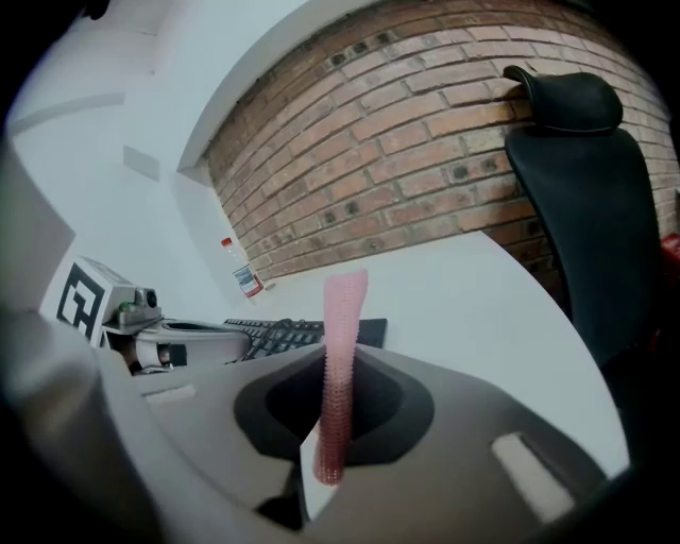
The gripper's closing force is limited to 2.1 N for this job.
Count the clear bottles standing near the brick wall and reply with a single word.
One
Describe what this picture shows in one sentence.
A gripper with a pink textured object between its jaws is above a white desk with a keyboard and a bottle, beside a brick wall and a black chair.
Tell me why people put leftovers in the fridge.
People put leftovers in the fridge because the cold slows spoilage and keeps the food safe for longer.
Along the viewing direction, how far away is the spot located at (342, 341)?
3.3 inches
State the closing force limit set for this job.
The closing force limit is 2.1 N.
